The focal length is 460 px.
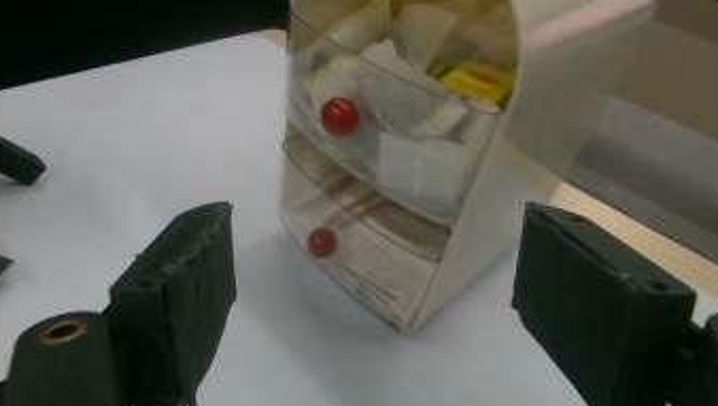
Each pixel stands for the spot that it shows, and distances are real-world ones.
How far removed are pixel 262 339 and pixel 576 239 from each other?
224 mm

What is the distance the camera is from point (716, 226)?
168.0cm

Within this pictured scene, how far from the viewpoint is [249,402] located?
0.242 meters

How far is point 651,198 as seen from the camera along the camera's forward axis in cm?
174.6

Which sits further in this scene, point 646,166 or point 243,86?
point 646,166

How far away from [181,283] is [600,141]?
2.222 metres

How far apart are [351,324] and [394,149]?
0.131 m

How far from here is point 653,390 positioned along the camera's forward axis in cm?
7.2

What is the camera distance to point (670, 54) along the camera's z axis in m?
1.387

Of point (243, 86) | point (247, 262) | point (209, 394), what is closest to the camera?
point (209, 394)

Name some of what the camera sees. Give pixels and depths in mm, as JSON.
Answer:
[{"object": "small knob", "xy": [323, 239], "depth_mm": 260}]

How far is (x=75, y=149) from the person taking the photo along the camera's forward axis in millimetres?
370

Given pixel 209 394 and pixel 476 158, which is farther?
pixel 209 394

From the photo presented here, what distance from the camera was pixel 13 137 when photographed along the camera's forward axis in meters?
0.370

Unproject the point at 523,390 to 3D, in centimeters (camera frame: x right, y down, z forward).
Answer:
(9.6, 11.0, 27.6)

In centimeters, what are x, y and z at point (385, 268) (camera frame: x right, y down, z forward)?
(1.4, 3.6, 25.5)

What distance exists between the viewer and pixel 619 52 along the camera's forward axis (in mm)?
244

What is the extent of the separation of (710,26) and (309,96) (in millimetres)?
1513
